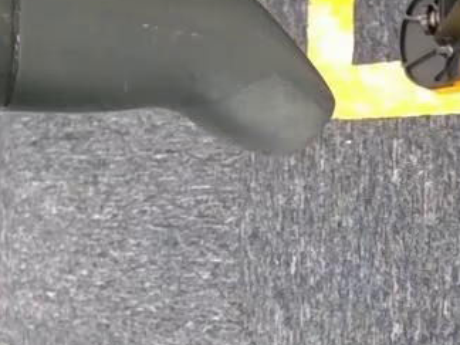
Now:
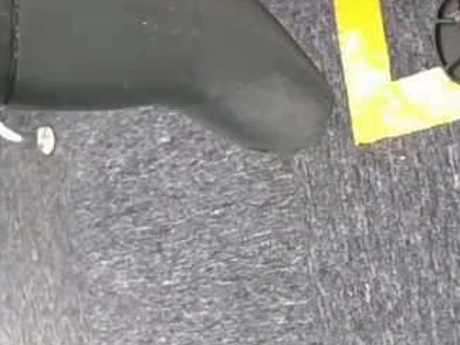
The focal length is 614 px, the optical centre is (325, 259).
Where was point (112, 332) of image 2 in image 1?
[34, 256]
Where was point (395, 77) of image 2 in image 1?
[356, 61]
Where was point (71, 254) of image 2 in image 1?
[1, 168]
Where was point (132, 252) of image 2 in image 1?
[66, 178]
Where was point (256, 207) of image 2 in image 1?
[198, 160]
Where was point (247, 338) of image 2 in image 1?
[170, 286]
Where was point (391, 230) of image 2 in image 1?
[325, 209]
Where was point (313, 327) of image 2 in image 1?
[235, 287]
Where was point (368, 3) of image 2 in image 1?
out of view
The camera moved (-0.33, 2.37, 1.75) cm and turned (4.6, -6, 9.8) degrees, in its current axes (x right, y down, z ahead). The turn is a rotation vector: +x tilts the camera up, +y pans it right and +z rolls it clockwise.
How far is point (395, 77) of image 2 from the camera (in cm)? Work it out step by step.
Same point in image 1: (356, 61)
Lens distortion: small
Without the rotation = (356, 61) rotated by (-4.6, 6, -9.8) degrees = (390, 105)
Shift in y = 105 - 77 = 28 px
Pixels from centre = 105 - 259 = -154 px
Depth = (focal length * move down - pixels from centre * move ahead) / shift = (614 * 2.37 - (-154) * 1.75) / 28 = (1455.18 - (-269.5)) / 28 = 1724.68 / 28 = 61.6 cm
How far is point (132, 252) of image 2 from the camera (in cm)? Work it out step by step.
Same point in image 1: (66, 178)
Lens distortion: small
Without the rotation = (66, 178) rotated by (-4.6, 6, -9.8) degrees = (134, 268)
Shift in y = 268 - 252 = 16 px
Pixels from centre = 268 - 259 = 9 px
Depth = (focal length * move down - pixels from centre * move ahead) / shift = (614 * 2.37 - 9 * 1.75) / 16 = (1455.18 - 15.75) / 16 = 1439.43 / 16 = 90.0 cm
